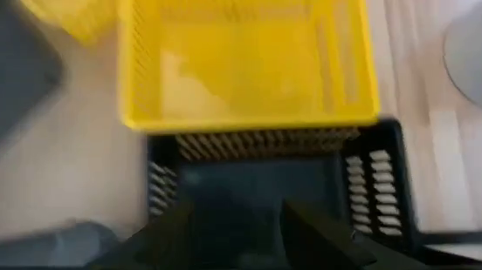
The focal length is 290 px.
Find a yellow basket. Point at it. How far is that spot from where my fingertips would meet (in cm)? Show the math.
Where the fingertips would meet: at (240, 207), depth ≈ 10.9 cm
Yellow basket: at (236, 64), depth ≈ 23.3 cm
Ahead = object depth - fingertip depth = 23.3 - 10.9 = 12.4 cm
Right of the fingertips ≈ 0.8 cm
Down from the fingertips ≈ -9.6 cm
Total distance = √(ahead² + right² + down²) = √(12.4² + 0.8² + (-9.6)²) = 15.7 cm
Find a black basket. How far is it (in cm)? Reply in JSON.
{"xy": [331, 168], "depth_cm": 22.2}
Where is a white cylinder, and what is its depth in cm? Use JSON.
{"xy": [471, 34], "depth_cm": 21.9}
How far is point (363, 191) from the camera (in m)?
0.20
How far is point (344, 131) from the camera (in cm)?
18.1
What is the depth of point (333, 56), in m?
0.22
